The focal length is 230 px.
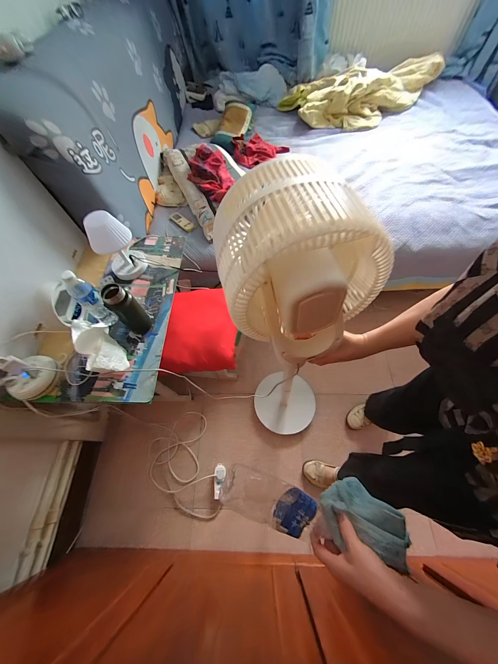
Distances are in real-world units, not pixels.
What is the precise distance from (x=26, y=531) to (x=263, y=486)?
98.1 cm

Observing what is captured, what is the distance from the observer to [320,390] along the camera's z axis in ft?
3.947

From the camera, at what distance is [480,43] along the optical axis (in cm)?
152.8

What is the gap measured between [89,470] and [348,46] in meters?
2.894

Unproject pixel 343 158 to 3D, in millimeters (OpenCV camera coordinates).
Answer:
(530, -974, 1318)

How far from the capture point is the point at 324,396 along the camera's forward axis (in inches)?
46.86

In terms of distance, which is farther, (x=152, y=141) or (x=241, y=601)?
(x=152, y=141)

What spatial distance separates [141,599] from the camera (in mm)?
641

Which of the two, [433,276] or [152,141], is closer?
[433,276]

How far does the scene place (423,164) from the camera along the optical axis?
123.2cm

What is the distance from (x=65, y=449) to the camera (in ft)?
3.229

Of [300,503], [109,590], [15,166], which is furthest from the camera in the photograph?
[15,166]

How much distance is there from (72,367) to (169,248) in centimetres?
54.9

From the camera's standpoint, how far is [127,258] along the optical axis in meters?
0.884

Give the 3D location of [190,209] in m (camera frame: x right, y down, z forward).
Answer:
(-0.295, -0.616, 1.181)

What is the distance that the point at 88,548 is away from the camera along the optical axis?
0.901m

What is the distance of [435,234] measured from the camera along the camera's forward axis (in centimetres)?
102.8

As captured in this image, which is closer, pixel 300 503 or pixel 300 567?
pixel 300 503

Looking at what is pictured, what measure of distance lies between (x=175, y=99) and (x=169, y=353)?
1724mm

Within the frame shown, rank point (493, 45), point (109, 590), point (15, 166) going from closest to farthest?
point (109, 590)
point (15, 166)
point (493, 45)

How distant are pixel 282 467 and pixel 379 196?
135.7cm

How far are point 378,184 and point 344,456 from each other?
1.336m

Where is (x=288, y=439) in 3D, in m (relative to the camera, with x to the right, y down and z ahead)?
(0.184, 0.509, 1.104)
